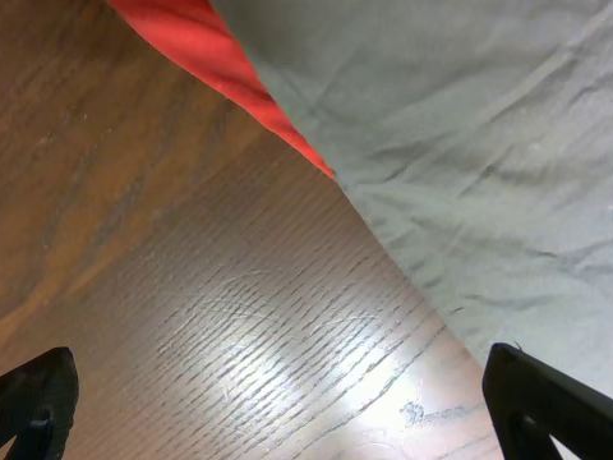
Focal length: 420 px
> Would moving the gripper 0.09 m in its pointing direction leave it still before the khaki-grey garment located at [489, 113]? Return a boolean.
true
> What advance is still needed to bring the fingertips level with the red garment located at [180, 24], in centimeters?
13.1 cm
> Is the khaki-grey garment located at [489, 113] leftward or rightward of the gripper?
right
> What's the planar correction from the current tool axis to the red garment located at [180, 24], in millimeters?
left by 43 mm, up by 77 mm
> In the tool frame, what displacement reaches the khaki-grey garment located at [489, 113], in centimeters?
right by 9.9 cm, up by 4.0 cm, forward by 12.7 cm
